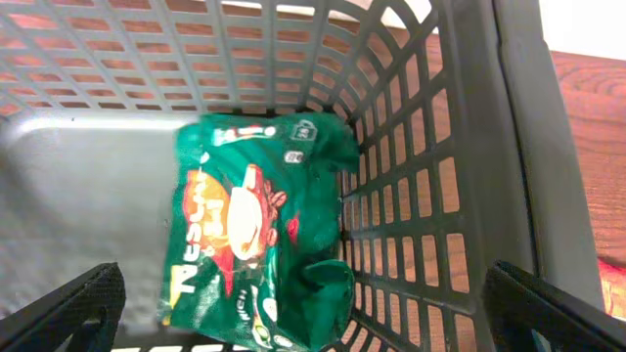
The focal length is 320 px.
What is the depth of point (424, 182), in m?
0.173
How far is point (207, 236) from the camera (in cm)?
24.5
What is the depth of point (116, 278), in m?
0.091
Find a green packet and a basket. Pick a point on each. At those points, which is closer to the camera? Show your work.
Green packet: at (257, 291), depth ≈ 23.2 cm
Basket: at (464, 195), depth ≈ 13.8 cm
Compare the depths: 13.8 < 23.2
Closer: basket
